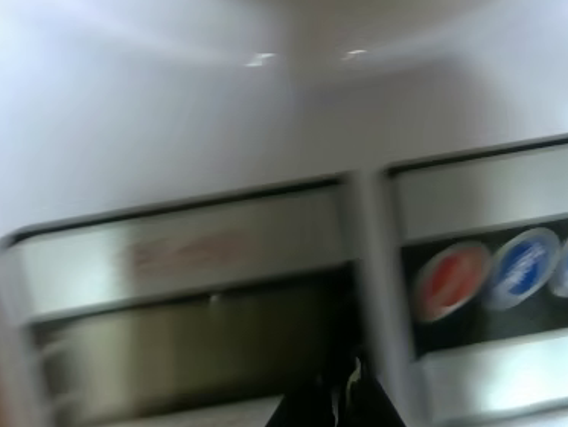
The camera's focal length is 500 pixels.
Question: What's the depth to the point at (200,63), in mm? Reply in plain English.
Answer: The distance from the camera to the point at (200,63) is 101 mm.

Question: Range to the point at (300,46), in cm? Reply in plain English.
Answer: Looking through the camera, the point at (300,46) is about 10.0 cm away.

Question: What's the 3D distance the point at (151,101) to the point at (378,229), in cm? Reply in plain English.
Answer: A string stretched from the point at (151,101) to the point at (378,229) would measure 5.0 cm.

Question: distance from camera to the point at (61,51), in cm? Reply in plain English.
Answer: The point at (61,51) sits 10.3 cm from the camera.

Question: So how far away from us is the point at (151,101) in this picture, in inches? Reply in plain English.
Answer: The depth of the point at (151,101) is 3.9 in.

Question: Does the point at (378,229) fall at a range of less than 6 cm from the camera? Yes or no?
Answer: no

